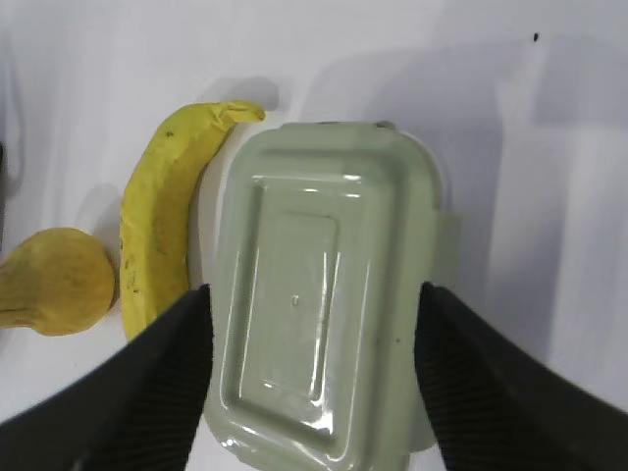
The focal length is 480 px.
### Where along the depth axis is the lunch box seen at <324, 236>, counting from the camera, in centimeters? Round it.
18 centimeters

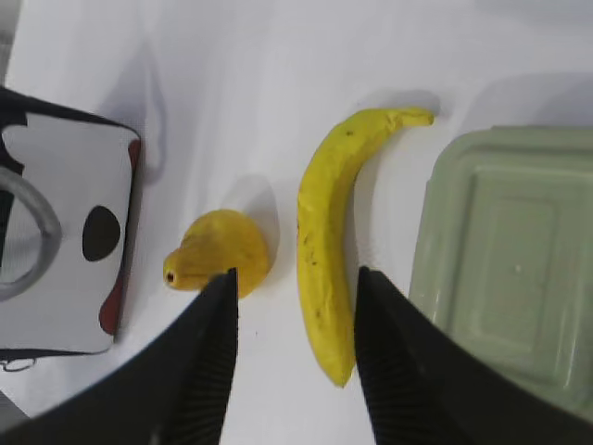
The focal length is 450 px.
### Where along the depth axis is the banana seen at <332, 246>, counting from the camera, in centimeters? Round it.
32 centimeters

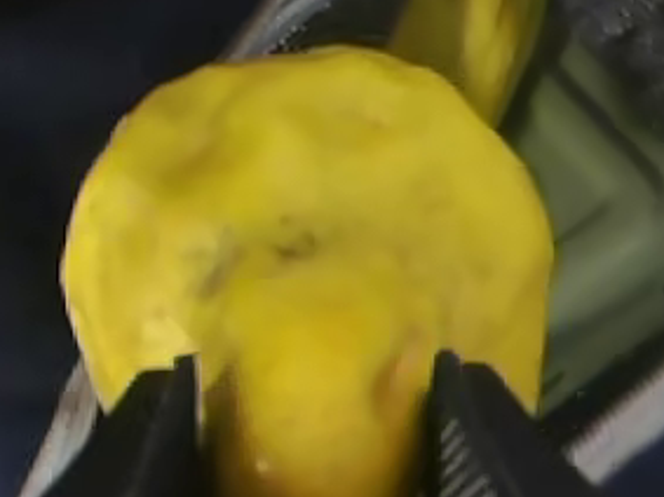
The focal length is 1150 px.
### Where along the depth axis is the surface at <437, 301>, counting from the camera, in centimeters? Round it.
13 centimeters

